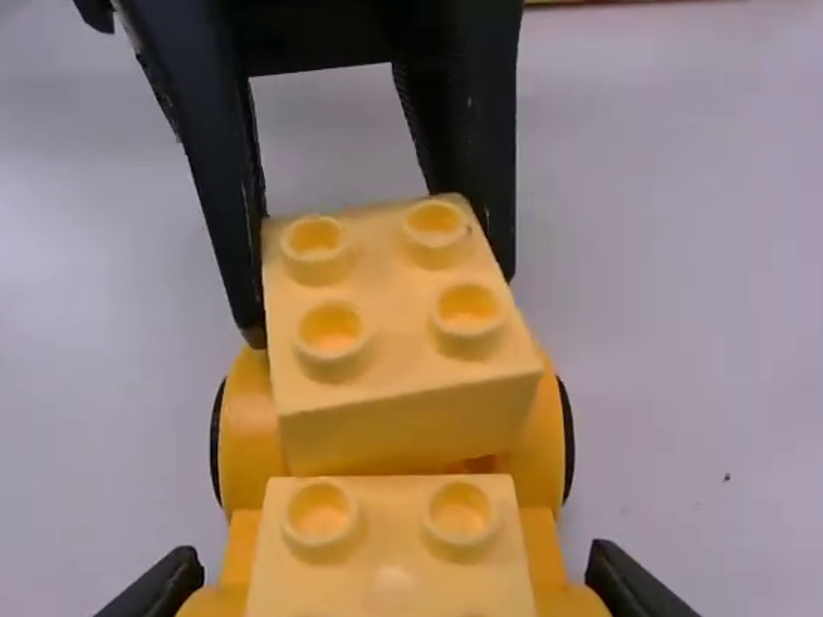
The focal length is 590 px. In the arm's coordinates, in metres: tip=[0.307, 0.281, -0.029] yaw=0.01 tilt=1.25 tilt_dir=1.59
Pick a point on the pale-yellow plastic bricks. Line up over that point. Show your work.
Pale-yellow plastic bricks: pixel (394, 589)
Going straight down, the gripper lands at: (396, 578)
Gap right in the image ≈ 0.001 m
Gap up in the image ≈ -0.014 m
Image right, in the arm's axes = (cos(yaw), sin(yaw)) = (cos(0.01), sin(0.01)) = (1.000, 0.010)
Image up, in the arm's axes = (-sin(yaw), cos(yaw)) = (-0.010, 1.000)
Move = gap right * image right + gap up * image up = 0.001 * (1.000, 0.010) + (-0.014) * (-0.010, 1.000) = (0.001, -0.014) m
Goal = tip + move = (0.307, 0.281) + (0.001, -0.014) = (0.308, 0.267) m
Distance to move = sqrt(0.001^2 + (-0.014)^2) = 0.014 m
Lined up before the move (within 0.02 m)? 0.014 < 0.02, so yes
